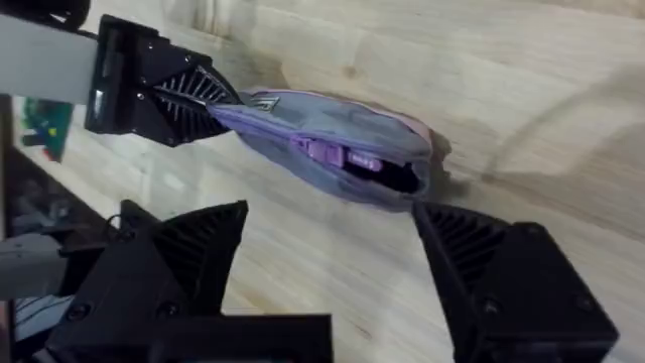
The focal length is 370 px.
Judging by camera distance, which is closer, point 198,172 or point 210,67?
point 210,67

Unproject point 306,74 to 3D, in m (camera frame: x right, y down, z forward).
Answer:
(-0.021, -0.106, 0.384)

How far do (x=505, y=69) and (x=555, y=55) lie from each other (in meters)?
0.034

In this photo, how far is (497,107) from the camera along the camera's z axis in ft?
0.962

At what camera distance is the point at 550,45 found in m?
0.269

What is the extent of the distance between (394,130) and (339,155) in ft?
0.177

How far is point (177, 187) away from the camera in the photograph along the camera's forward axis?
0.529 m

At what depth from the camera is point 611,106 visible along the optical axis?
255 millimetres

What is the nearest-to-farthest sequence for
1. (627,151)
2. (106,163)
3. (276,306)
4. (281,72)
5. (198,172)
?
(627,151) → (281,72) → (276,306) → (198,172) → (106,163)

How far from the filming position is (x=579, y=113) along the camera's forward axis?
0.265 m

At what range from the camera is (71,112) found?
663 millimetres

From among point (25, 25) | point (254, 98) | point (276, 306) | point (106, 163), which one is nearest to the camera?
point (25, 25)

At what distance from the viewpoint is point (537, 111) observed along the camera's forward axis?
27.9cm

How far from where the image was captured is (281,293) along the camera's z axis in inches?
17.77

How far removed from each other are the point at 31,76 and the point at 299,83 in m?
0.227

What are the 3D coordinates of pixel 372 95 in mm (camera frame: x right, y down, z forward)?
(43, -77, 348)

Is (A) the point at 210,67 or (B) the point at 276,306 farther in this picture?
(B) the point at 276,306

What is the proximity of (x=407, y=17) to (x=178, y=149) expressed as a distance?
35.3cm

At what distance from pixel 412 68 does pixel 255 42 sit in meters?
0.187

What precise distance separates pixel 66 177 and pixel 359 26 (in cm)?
66.7

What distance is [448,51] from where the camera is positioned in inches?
12.06

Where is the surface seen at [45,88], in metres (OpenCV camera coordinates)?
(-0.226, -0.071, 0.296)

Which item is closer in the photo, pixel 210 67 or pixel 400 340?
pixel 210 67
